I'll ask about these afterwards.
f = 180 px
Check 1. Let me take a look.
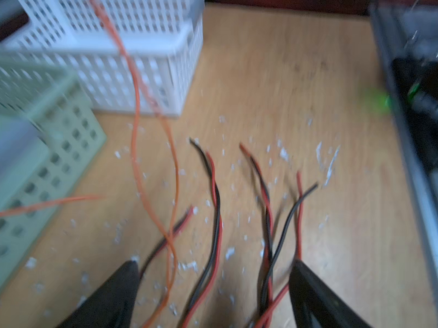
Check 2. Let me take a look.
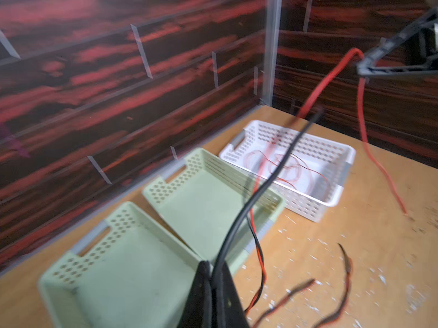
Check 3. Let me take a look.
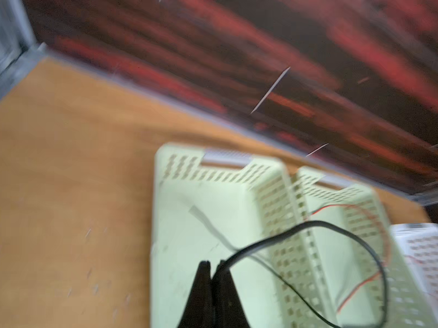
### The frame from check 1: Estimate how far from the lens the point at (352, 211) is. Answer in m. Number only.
0.177

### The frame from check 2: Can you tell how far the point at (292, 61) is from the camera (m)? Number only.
0.723

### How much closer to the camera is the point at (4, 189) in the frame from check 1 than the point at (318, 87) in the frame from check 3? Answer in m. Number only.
0.242

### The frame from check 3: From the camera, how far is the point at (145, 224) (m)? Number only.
0.257

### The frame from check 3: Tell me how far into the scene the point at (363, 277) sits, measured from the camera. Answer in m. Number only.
0.382

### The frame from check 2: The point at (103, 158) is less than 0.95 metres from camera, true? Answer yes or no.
Yes.

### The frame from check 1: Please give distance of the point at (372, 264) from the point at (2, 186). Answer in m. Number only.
0.285

